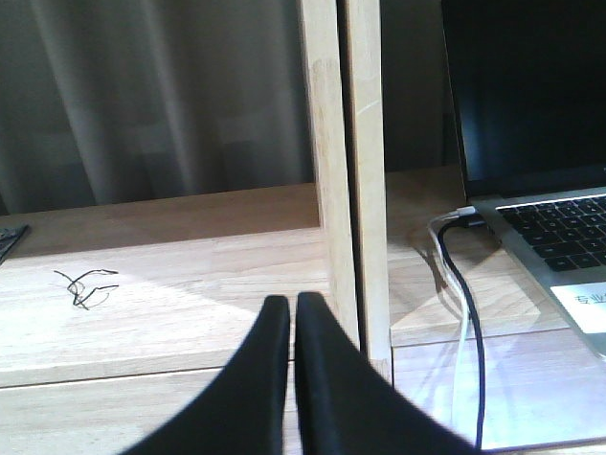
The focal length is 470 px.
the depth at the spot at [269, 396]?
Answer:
7.5 cm.
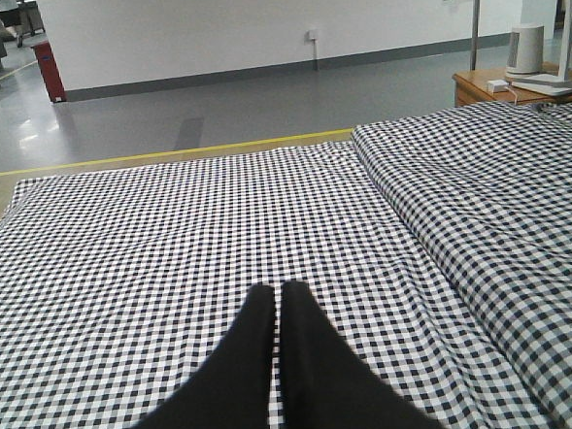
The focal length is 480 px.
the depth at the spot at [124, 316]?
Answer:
84.4 cm.
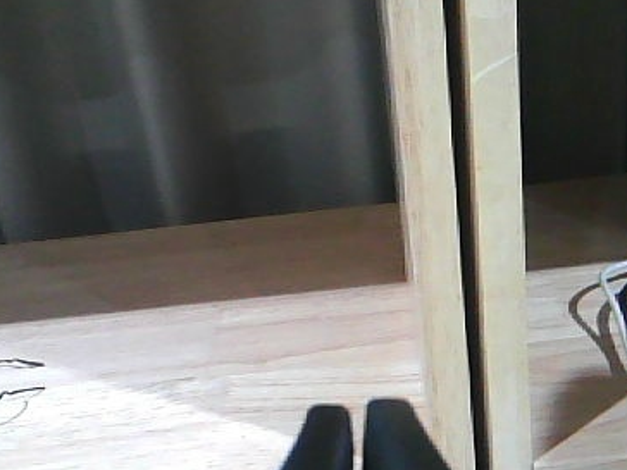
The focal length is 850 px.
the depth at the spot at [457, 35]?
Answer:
28.9 cm.
